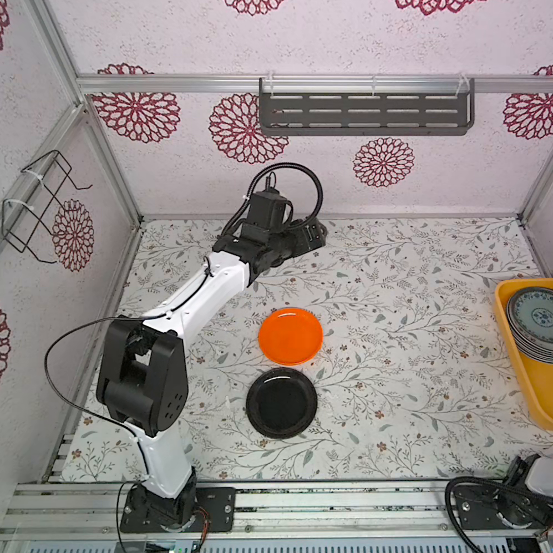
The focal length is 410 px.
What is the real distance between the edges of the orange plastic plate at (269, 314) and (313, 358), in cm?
15.0
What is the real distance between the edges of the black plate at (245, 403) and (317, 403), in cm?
15.0
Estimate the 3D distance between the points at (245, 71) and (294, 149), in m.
0.240
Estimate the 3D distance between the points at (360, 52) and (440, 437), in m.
0.842
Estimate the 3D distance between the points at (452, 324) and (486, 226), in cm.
37.5
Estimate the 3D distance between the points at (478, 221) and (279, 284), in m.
0.634
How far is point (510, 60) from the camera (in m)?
0.932
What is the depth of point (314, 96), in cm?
98.2
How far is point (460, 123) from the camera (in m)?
0.963
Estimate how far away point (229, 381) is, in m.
0.920
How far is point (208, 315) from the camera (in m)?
0.569
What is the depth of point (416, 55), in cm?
92.6
